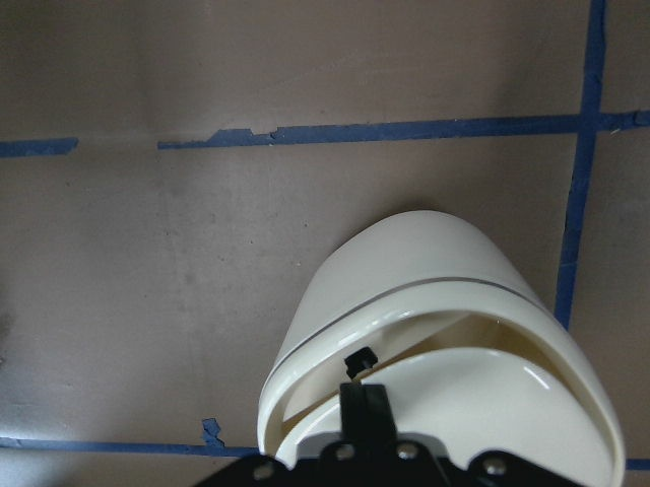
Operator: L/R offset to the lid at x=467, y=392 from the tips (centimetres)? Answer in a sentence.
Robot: Taken left-right from the claw, the lid at x=467, y=392 is located 3.8 cm right.
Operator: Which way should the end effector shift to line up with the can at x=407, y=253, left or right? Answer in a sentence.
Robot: To grasp the can at x=407, y=253, the jaws have to slide right.
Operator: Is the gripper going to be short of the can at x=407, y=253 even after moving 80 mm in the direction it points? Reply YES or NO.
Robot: NO
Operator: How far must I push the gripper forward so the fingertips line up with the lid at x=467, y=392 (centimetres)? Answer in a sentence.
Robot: In the gripper's forward direction, the gap from the tips to the lid at x=467, y=392 measures 0.9 cm.
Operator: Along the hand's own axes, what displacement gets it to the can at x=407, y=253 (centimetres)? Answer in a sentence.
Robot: The hand-frame displacement from the fingertips to the can at x=407, y=253 is 2.4 cm right, 4.8 cm up and 5.5 cm forward.
